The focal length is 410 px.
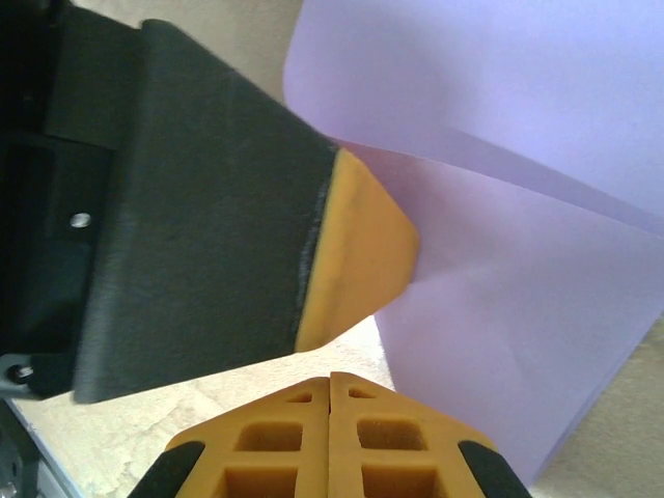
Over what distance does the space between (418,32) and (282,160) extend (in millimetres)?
56

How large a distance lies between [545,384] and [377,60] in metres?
0.09

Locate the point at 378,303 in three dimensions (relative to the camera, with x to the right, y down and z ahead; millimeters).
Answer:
(10, 12, 87)

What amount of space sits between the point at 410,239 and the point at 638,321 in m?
0.05

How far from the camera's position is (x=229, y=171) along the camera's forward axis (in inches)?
2.41

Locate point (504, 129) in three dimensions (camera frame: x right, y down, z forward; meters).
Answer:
(0.037, -0.025, 0.087)

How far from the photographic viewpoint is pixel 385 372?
4.35 inches

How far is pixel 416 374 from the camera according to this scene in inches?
4.14

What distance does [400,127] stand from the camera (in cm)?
10.0

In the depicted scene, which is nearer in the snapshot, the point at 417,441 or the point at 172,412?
the point at 417,441

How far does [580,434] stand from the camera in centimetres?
8.5

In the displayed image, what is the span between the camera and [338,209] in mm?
68

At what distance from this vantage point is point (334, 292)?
70 mm

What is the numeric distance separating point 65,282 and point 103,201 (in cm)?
1.4

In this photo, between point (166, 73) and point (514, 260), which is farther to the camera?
point (514, 260)

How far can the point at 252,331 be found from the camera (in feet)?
0.22

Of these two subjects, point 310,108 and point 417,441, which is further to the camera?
point 310,108

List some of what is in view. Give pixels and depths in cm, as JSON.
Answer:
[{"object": "sheet", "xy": [519, 312], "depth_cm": 8.9}]
